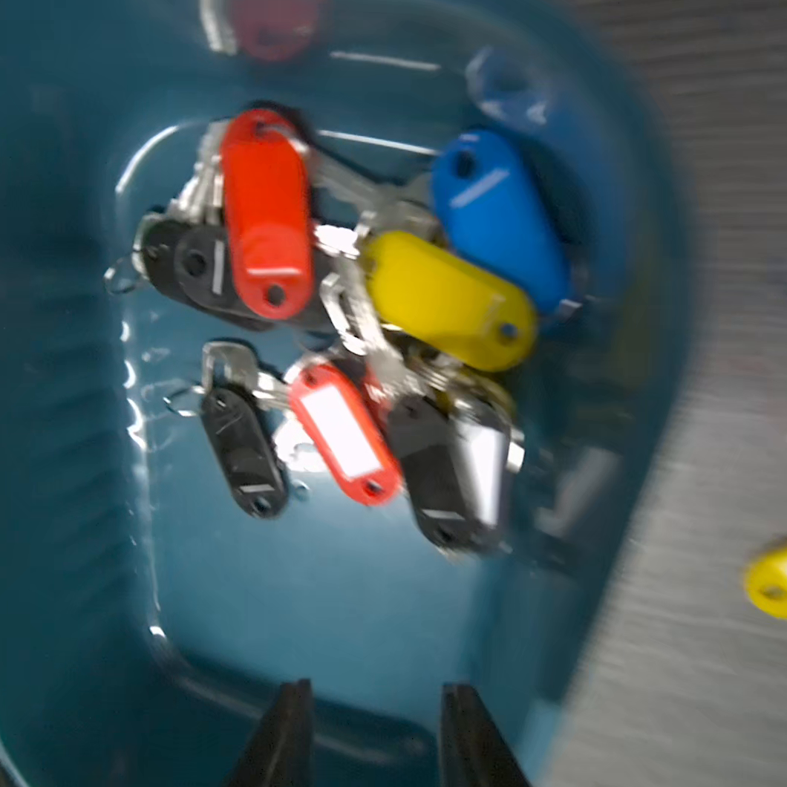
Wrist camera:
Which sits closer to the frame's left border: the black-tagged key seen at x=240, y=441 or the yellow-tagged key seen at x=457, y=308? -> The black-tagged key
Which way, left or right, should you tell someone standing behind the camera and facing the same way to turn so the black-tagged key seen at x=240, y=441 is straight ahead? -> Left
